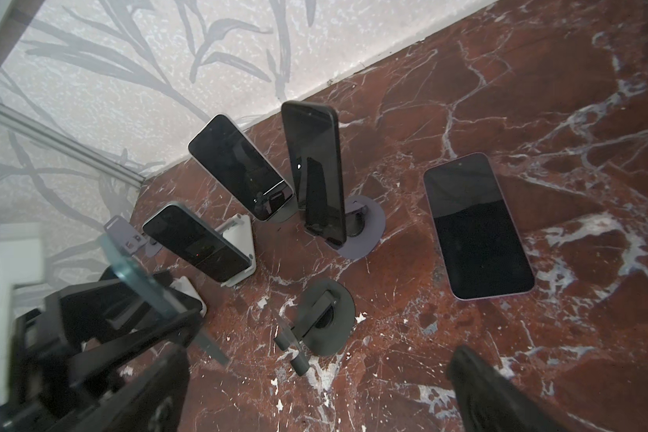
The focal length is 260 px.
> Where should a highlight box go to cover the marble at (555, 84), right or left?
right
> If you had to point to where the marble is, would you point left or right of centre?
right
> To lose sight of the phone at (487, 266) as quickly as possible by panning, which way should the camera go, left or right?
left
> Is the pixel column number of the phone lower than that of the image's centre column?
no
